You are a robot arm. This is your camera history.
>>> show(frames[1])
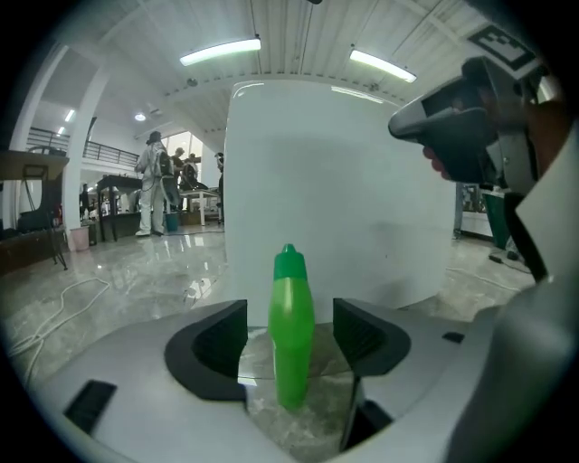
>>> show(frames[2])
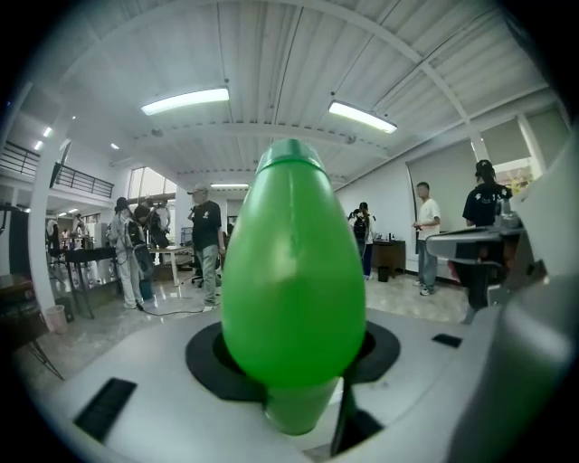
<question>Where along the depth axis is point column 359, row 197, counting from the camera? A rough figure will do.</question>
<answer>428 centimeters</answer>
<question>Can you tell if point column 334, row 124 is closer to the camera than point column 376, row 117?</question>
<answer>nope</answer>
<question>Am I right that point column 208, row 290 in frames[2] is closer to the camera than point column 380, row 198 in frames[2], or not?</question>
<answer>yep</answer>
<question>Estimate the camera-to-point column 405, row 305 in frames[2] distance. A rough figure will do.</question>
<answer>156 centimeters</answer>
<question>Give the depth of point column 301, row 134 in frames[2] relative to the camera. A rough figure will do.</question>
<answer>219 centimeters</answer>
